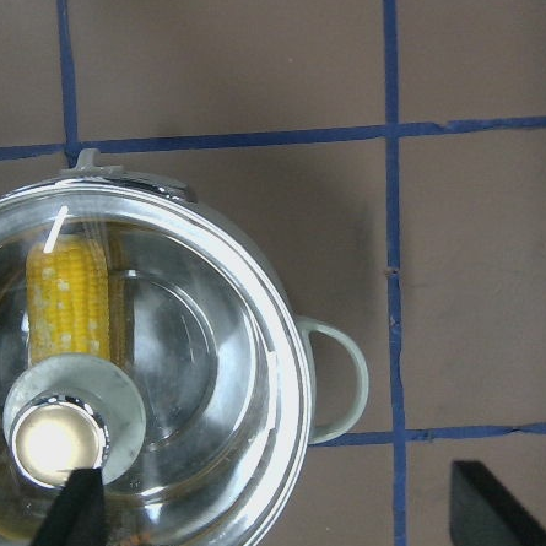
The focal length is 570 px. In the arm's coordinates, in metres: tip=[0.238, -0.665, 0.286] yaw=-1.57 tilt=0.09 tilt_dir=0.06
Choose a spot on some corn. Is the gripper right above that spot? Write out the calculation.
Corn: at (69, 275)
Where the gripper would land: (251, 344)
Error right in the picture ≈ -0.110 m
Error up in the picture ≈ 0.053 m
Picture right, in the arm's axes = (cos(yaw), sin(yaw)) = (cos(-1.57), sin(-1.57)) = (0.001, -1.000)
Picture up, in the arm's axes = (-sin(yaw), cos(yaw)) = (1.000, 0.001)
Move = error right × picture right + error up × picture up = -0.110 × (0.001, -1.000) + 0.053 × (1.000, 0.001) = (0.053, 0.110) m
New position = tip + move = (0.238, -0.665) + (0.053, 0.110) = (0.291, -0.555) m
Distance to move = √(0.053² + 0.110²) = 0.122 m
Lined up (within 0.02 m)? 0.122 ≥ 0.02, so no
